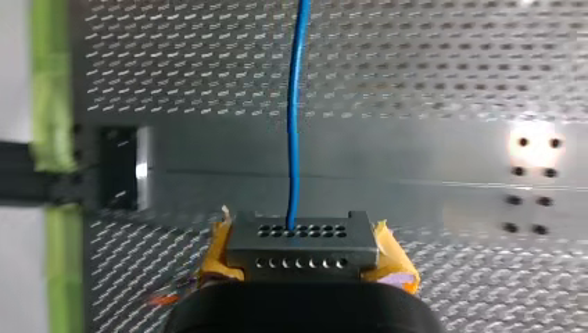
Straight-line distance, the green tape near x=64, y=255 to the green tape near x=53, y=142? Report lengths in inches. 5.6 inches.
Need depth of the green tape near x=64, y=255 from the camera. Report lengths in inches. 20.8 inches.
